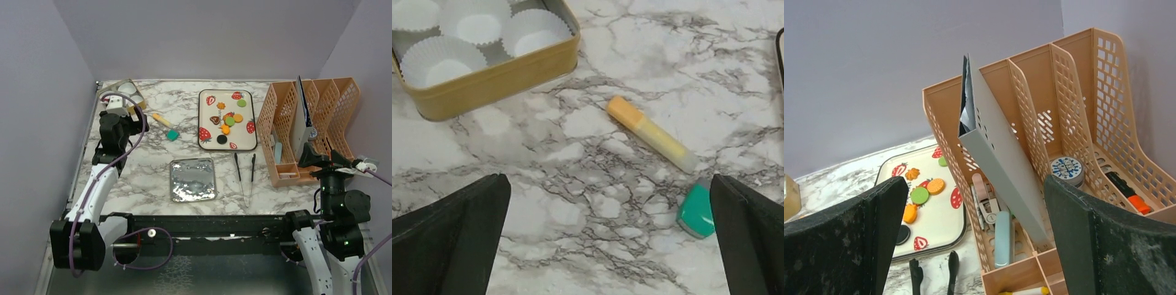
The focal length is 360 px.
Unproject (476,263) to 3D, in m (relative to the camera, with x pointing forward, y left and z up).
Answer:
(0.124, 0.036, -0.038)

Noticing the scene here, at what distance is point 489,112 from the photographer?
1.303ft

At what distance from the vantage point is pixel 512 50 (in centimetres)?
41.7

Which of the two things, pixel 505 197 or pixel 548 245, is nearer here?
pixel 505 197

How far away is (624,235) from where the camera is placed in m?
0.35

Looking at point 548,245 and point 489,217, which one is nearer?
point 489,217

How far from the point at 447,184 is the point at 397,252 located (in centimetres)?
29.4

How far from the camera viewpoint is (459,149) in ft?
1.24

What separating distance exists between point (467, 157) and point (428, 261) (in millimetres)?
291

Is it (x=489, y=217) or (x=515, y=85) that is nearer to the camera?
(x=489, y=217)

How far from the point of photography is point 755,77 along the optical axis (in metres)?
0.45

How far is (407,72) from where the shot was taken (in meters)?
0.38

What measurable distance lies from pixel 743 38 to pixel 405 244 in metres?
0.50

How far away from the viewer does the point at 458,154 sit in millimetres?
374

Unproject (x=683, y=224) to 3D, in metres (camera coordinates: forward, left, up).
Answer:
(0.352, -0.095, -0.077)

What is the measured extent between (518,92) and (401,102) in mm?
119

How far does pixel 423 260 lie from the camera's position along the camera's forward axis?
0.304 ft

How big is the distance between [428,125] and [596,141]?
173 mm

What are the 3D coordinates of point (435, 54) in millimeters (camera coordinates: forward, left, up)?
(403, 164, 101)

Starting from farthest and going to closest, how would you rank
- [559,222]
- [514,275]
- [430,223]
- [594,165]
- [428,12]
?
1. [428,12]
2. [594,165]
3. [559,222]
4. [514,275]
5. [430,223]

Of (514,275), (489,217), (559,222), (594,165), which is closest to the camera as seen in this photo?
(489,217)

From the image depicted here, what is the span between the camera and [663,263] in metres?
0.34

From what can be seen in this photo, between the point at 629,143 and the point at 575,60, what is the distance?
114mm
